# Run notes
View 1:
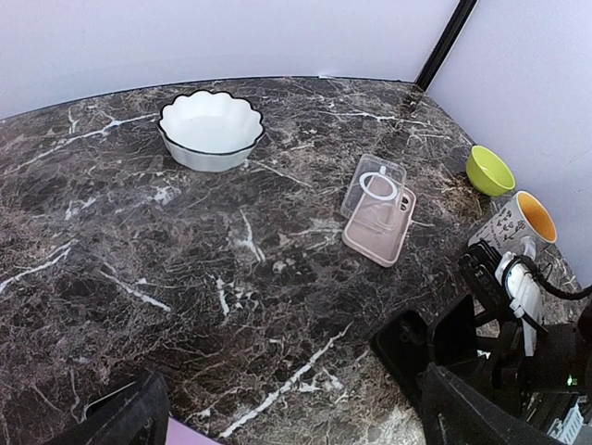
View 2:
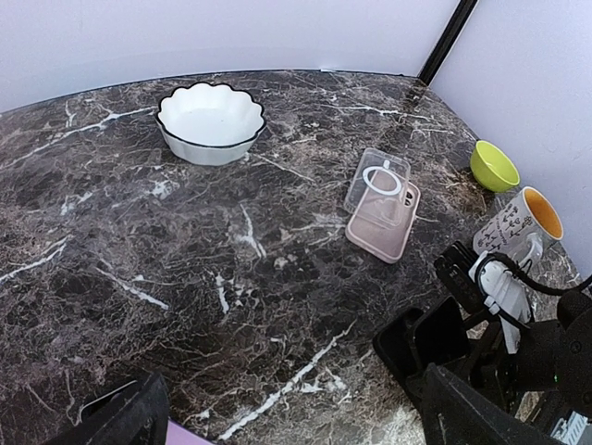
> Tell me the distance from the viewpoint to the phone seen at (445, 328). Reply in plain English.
It's 261 mm away.
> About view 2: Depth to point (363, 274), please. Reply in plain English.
I'd say 348 mm.
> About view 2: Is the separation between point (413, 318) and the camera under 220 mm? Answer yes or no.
no
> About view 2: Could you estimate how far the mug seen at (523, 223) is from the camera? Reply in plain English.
Depth: 326 mm.
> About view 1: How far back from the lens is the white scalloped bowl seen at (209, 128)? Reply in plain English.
Estimated at 430 mm.
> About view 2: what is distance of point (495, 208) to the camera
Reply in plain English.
Looks like 499 mm.
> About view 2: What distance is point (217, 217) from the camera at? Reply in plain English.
That's 341 mm.
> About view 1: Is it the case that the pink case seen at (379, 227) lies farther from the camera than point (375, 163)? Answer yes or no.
no
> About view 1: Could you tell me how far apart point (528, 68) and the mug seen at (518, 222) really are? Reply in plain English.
About 508 mm apart.
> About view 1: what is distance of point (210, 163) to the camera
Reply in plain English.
I'd say 366 mm.
